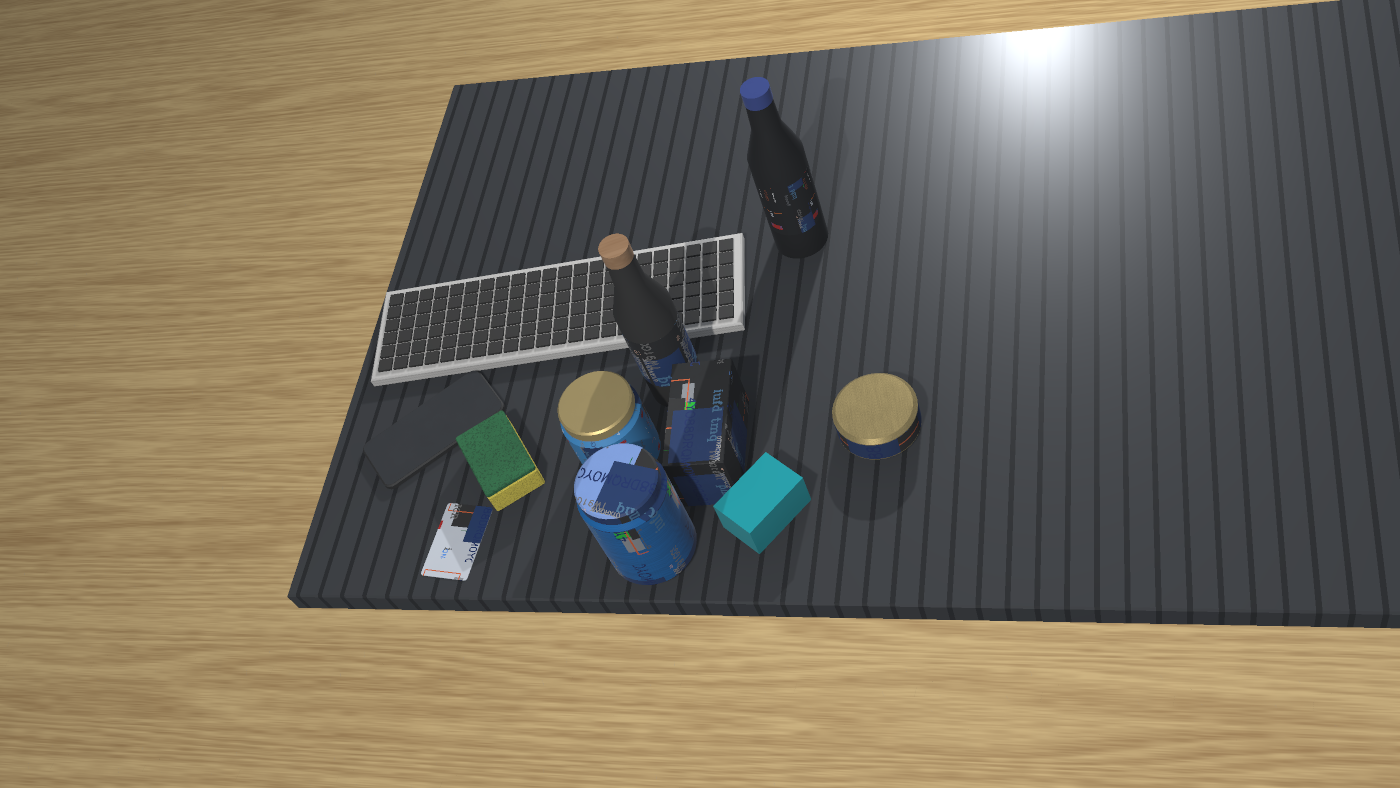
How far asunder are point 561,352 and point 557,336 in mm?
20

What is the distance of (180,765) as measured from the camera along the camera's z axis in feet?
7.842

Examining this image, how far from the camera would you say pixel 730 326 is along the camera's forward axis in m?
1.587

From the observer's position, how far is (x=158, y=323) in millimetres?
3003

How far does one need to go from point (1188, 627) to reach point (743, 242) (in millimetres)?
917

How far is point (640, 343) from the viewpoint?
146.9 centimetres

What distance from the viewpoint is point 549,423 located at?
159.1cm

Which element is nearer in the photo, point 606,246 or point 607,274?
point 606,246

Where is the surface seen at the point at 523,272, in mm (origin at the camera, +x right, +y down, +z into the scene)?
(-204, -140, 1709)

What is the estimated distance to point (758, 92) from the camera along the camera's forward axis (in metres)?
1.460

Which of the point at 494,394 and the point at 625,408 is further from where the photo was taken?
the point at 494,394

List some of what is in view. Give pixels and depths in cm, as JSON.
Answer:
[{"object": "block", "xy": [762, 502], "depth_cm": 141.5}, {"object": "bottle", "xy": [782, 175], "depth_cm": 152.5}]

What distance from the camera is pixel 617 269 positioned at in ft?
4.591

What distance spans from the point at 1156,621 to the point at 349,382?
181.8cm

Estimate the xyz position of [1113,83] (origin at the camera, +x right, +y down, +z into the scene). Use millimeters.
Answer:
(463, -348, 1657)

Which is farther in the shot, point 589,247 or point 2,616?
point 2,616

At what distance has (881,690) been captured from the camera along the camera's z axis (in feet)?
7.056

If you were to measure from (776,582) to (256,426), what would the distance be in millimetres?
1638
